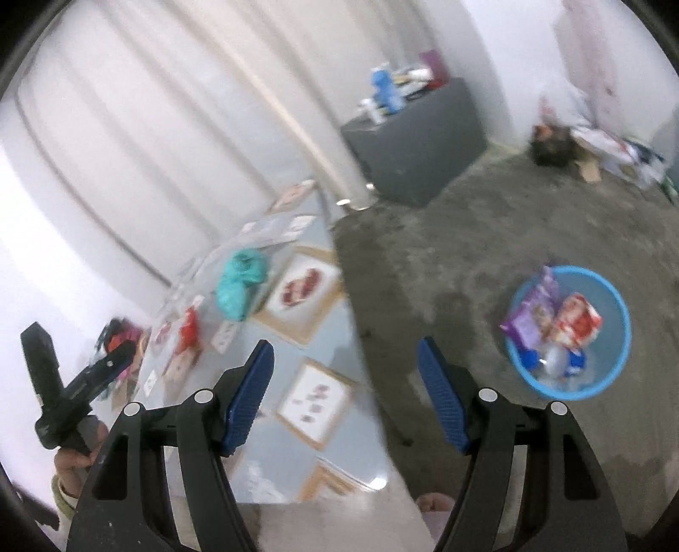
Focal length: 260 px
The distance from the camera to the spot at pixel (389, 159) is 850 mm.
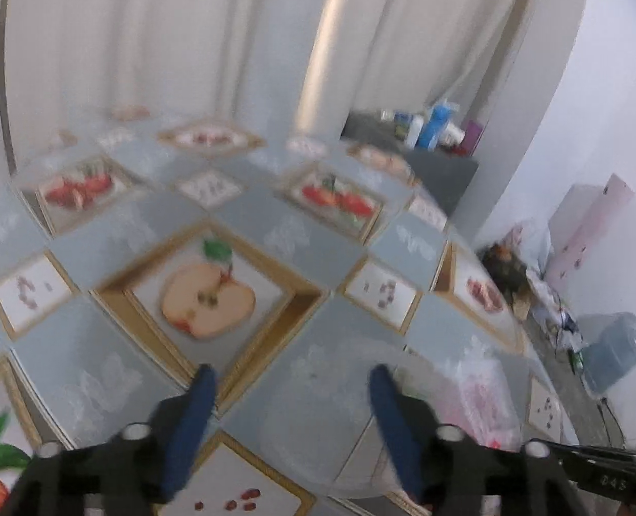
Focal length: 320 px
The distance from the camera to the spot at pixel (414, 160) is 984 mm.
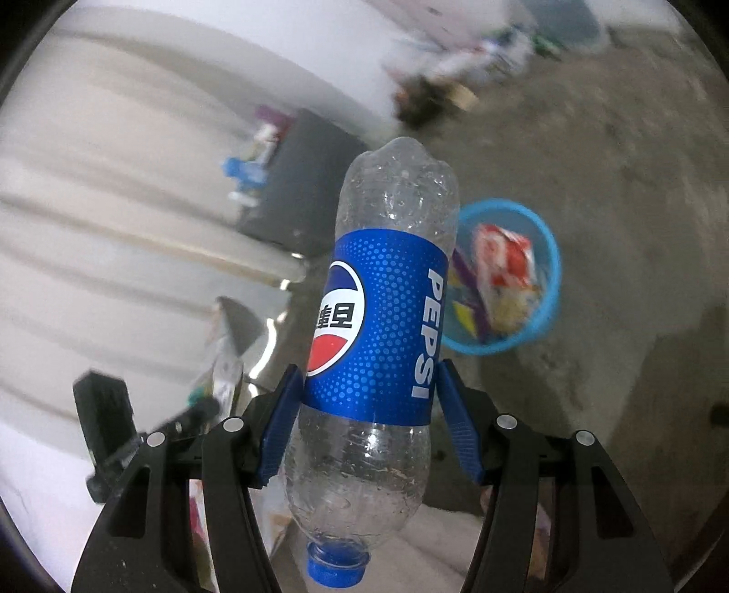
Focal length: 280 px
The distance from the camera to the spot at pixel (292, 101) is 1037 mm.
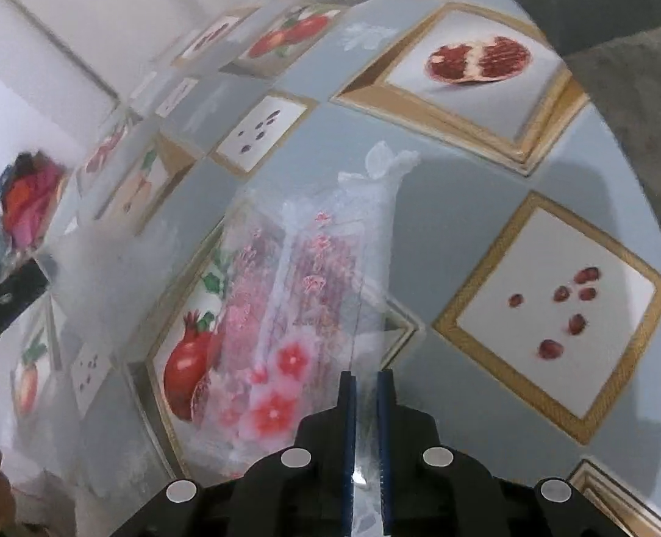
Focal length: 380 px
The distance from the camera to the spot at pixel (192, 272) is 202 mm.
